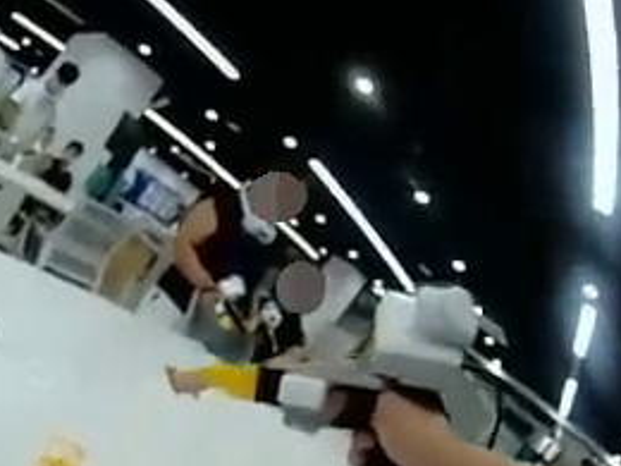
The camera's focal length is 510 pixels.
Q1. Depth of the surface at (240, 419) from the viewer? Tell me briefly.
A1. Approximately 1.16 m.

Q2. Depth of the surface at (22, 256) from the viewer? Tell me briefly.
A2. Approximately 2.80 m.

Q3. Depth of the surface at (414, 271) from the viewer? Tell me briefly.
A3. Approximately 5.85 m.

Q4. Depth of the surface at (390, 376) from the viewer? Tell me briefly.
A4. Approximately 0.33 m.

